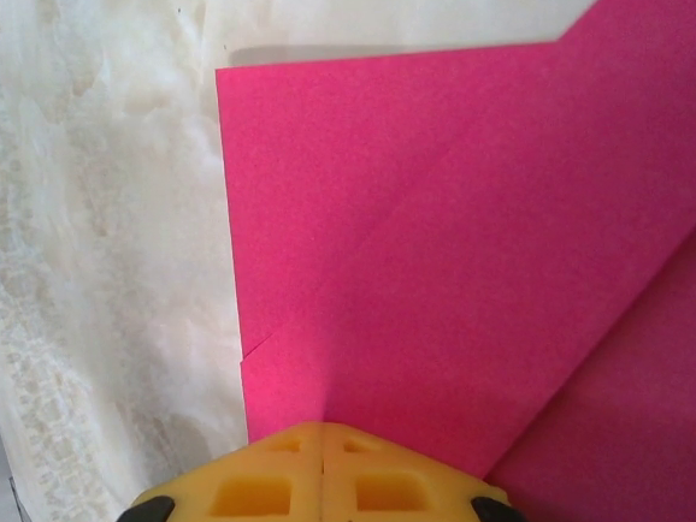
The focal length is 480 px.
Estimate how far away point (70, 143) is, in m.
0.156
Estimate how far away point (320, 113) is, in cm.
7.3
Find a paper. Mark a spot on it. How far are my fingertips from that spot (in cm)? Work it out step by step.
Where the fingertips would meet: pixel (327, 444), depth ~ 9.3 cm
Paper: pixel (453, 218), depth ~ 6.2 cm
Forward = object depth - fingertip depth = 6.2 - 9.3 = -3.1 cm
Right of the fingertips ~ 1.6 cm
Down from the fingertips ~ -4.2 cm
Total distance = sqrt(forward**2 + right**2 + down**2) = sqrt((-3.1)**2 + 1.6**2 + (-4.2)**2) = 5.5 cm
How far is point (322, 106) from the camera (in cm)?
7.2
